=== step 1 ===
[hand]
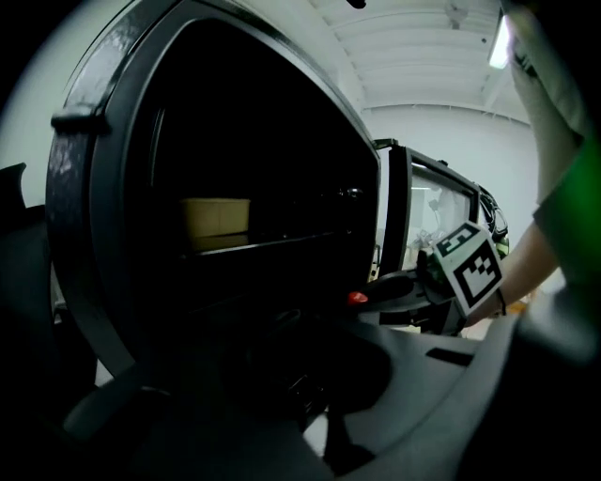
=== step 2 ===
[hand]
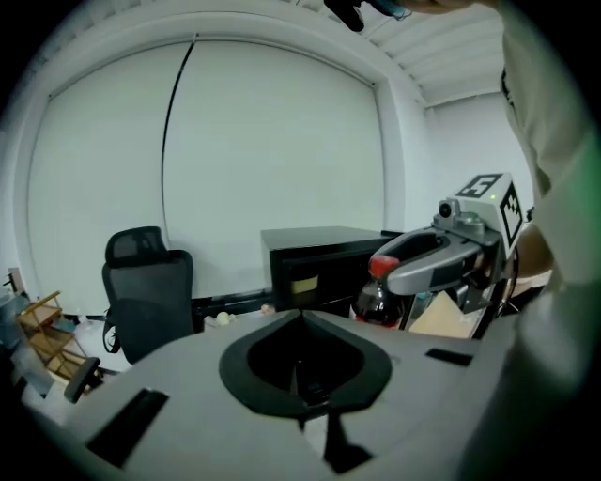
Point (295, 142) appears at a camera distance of 84 centimeters.
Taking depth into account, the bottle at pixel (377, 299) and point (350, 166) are 118 centimeters apart.
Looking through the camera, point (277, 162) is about 82 centimeters away.
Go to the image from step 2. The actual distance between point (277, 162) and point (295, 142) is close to 20 centimeters.
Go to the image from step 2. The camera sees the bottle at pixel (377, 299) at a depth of 12 centimeters.
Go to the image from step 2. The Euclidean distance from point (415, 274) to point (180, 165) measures 103 centimeters.
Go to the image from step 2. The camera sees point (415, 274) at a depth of 10 centimeters.
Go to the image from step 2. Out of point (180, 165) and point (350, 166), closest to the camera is point (180, 165).
